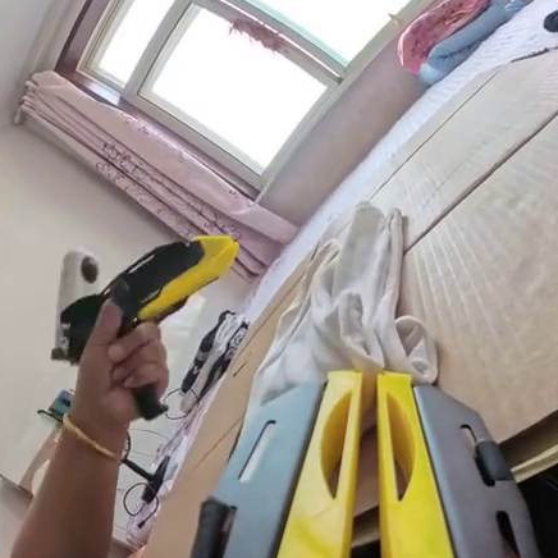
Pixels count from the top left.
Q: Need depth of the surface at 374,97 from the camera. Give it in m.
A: 2.687
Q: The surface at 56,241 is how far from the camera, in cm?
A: 275.7
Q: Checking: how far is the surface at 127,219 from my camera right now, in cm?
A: 336.8
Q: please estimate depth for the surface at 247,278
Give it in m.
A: 3.409
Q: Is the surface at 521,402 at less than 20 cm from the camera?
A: Yes.
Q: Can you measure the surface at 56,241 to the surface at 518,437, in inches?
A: 129.0
